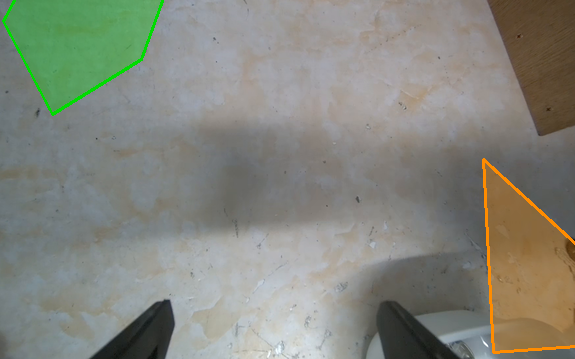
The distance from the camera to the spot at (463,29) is 0.310 m.
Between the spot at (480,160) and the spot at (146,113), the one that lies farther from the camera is the spot at (480,160).
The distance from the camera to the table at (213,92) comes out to 0.236 m.
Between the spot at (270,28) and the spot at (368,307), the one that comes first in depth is the spot at (368,307).
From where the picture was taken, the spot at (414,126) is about 0.267 m away.
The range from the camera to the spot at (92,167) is 0.202 m.
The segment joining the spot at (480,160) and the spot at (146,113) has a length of 0.379 m.
